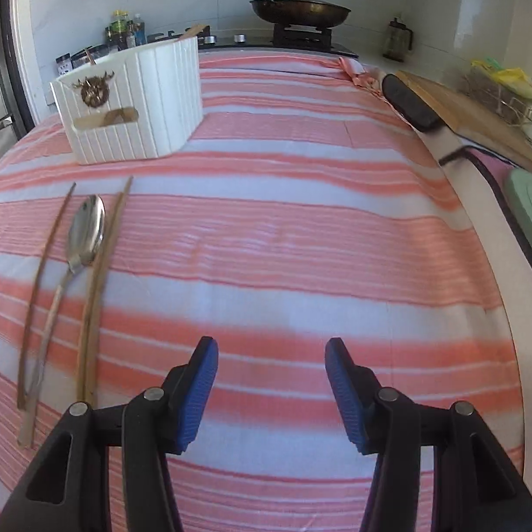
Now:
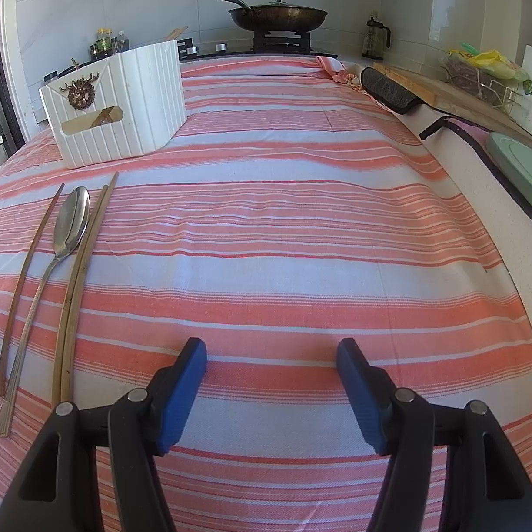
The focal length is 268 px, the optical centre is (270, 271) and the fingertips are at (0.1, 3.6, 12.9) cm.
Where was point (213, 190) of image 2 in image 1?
[231, 209]
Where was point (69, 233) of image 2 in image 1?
[83, 244]
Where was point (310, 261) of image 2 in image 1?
[324, 297]
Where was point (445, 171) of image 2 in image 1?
[459, 200]
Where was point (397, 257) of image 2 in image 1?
[405, 296]
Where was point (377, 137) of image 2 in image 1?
[396, 158]
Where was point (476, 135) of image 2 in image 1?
[495, 172]
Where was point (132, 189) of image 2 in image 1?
[148, 198]
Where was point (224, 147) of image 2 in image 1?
[243, 158]
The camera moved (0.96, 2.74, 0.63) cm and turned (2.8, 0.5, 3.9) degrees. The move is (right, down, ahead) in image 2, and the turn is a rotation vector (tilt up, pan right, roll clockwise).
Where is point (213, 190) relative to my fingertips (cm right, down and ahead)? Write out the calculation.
In image 1: (231, 209)
Lens distortion: too large to triangulate
Depth ≈ 20.2 cm
Right of the camera ≈ -4.5 cm
Down from the camera ≈ -6.4 cm
Offset = (right, down, depth) - fingertips = (-4.5, -6.4, 20.2) - (0.1, 3.6, 12.9) = (-4.6, -10.0, 7.3) cm
If I closed now, would that point be between the fingertips? no
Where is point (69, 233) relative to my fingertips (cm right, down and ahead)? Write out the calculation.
In image 1: (83, 244)
Lens distortion: too large to triangulate
Depth ≈ 16.3 cm
Right of the camera ≈ -15.6 cm
Down from the camera ≈ -2.9 cm
Offset = (right, down, depth) - fingertips = (-15.6, -2.9, 16.3) - (0.1, 3.6, 12.9) = (-15.7, -6.5, 3.4) cm
If I closed now, would that point be between the fingertips? no
